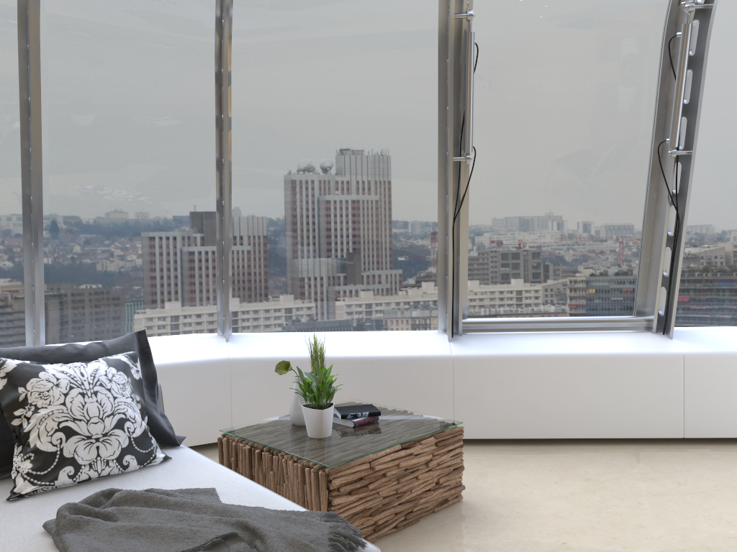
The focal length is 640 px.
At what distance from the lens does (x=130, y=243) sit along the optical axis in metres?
4.42

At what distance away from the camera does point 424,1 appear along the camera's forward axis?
409 cm

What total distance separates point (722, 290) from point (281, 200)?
10.8ft

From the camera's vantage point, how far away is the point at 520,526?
10.1 ft

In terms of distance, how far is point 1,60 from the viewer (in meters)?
3.74

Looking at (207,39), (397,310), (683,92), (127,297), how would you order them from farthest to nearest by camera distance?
(397,310), (127,297), (207,39), (683,92)

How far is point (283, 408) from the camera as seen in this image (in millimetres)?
4433

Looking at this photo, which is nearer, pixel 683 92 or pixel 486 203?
pixel 683 92

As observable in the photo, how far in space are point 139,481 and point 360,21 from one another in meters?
3.11

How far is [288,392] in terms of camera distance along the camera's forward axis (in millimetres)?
4428

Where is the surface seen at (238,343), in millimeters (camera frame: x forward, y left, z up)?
(4660, 949, -491)

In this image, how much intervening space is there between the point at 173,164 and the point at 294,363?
5.26 ft

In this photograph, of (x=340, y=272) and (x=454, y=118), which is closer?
(x=454, y=118)

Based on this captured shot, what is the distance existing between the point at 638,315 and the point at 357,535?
3354mm

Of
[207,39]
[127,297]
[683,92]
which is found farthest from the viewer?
[127,297]

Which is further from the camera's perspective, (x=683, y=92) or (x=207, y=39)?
(x=207, y=39)

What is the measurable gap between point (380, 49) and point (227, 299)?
2.03m

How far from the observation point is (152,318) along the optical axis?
4665 mm

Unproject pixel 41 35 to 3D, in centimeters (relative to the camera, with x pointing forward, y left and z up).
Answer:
(380, 195, 143)

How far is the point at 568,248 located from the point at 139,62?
10.5 ft

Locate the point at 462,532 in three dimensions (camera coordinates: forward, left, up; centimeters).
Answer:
(303, -45, -122)

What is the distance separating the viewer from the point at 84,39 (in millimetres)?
3912

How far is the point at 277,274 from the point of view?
15.7 feet
